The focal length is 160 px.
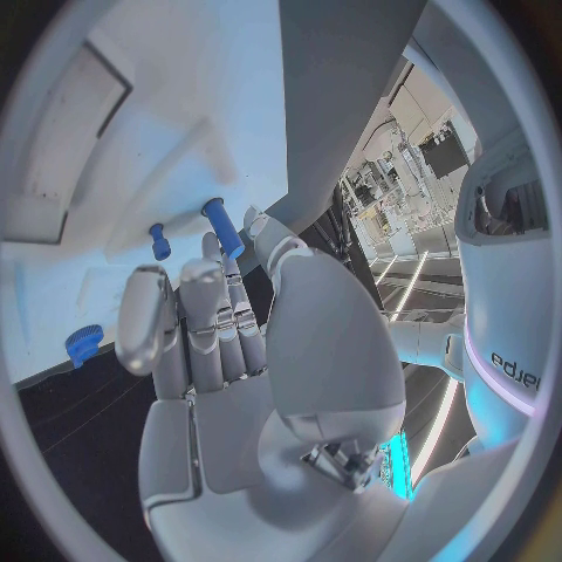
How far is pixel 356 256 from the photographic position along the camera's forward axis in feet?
4.220

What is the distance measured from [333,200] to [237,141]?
590mm

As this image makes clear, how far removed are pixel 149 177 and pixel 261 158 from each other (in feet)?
0.300

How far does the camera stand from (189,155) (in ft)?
0.245

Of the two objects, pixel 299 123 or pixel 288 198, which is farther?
pixel 288 198

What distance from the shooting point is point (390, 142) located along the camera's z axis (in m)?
1.473

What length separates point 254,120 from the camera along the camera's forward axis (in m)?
0.084

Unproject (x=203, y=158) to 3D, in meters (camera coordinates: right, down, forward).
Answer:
(-0.046, -0.063, 0.084)

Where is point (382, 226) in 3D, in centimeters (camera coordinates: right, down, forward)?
(242.5, -97.8, 302.2)

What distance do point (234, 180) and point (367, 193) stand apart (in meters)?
3.741

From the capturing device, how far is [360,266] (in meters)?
1.289

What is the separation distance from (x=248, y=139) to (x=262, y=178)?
2.19 inches

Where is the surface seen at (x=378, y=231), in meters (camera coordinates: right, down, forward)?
(2.369, -0.902, 3.097)

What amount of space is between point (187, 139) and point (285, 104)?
2.72 inches

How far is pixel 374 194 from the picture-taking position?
2.872 metres

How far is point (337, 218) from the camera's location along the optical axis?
634 millimetres

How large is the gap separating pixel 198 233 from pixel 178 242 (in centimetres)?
2.3

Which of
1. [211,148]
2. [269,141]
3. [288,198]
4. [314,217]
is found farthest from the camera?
[314,217]

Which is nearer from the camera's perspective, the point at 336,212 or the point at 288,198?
the point at 288,198

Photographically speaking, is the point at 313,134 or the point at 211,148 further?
the point at 313,134

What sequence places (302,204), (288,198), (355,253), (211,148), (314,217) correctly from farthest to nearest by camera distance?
(355,253) → (314,217) → (302,204) → (288,198) → (211,148)

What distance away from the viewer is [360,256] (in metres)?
1.294

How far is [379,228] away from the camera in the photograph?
120.96 inches
